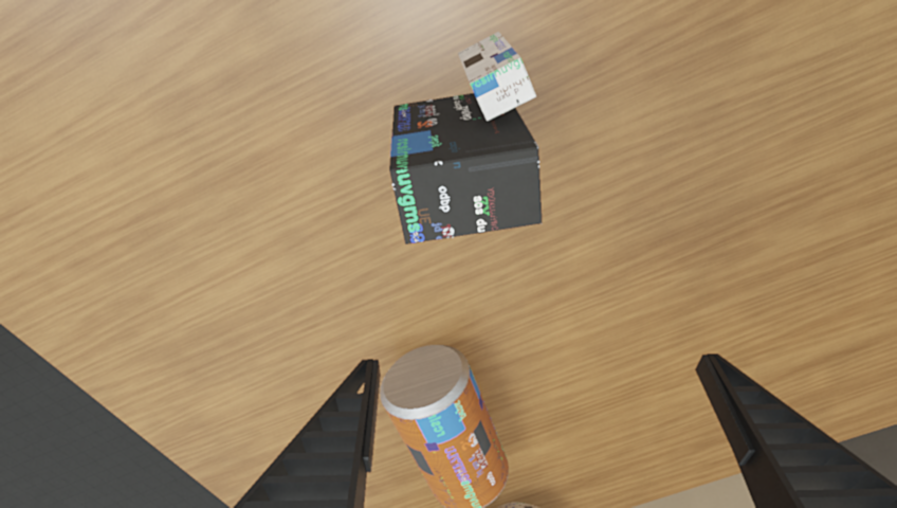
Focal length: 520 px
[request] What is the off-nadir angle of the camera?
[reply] 32°
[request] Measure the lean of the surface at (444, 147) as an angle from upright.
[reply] 0°
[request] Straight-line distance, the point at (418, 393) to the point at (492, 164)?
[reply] 0.191 m
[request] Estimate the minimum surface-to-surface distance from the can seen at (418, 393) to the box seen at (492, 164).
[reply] 0.137 m
